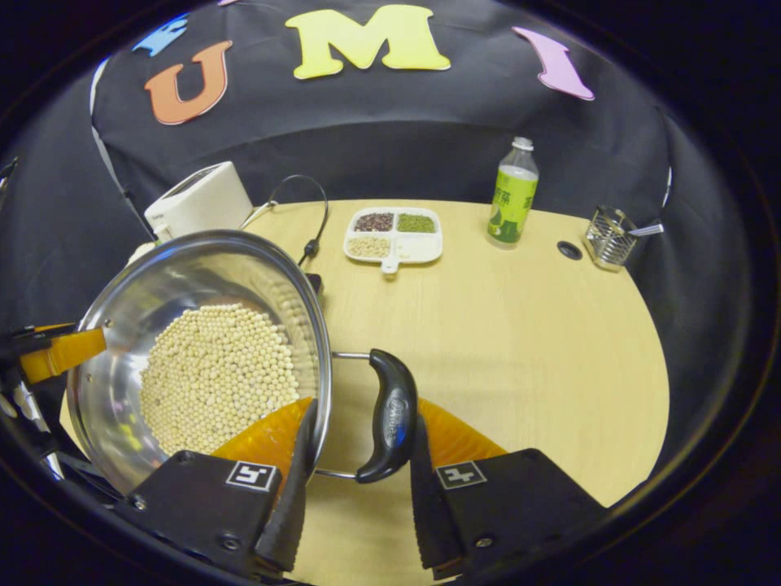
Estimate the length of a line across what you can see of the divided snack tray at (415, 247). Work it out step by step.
True size: about 16.2 cm
Edge pixels: (344, 240), (442, 240)
Size in the image = 442 - 344 = 98 px
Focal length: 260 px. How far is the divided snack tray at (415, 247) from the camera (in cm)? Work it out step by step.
Distance = focal length * true size / size in the image = 260 * 16.2 / 98 = 43.0 cm
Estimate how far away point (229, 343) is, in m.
0.217
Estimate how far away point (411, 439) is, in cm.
10.2
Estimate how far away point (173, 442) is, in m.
0.159
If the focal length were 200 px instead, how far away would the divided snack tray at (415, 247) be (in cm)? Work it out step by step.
Distance = focal length * true size / size in the image = 200 * 16.2 / 98 = 33.1 cm
